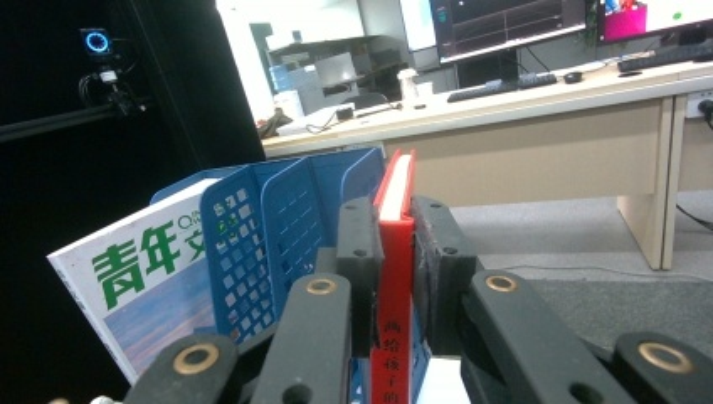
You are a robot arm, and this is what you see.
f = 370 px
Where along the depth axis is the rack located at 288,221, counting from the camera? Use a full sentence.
The distance from the camera to the rack located at 288,221 is 354 millimetres.
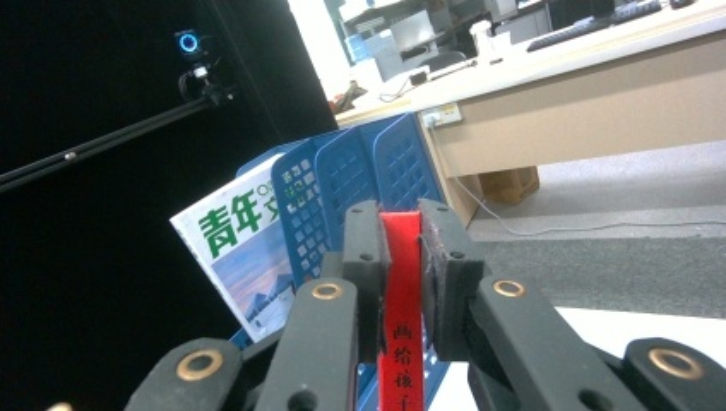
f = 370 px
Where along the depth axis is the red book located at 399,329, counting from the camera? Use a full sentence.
The distance from the camera to the red book located at 399,329 is 102 millimetres.
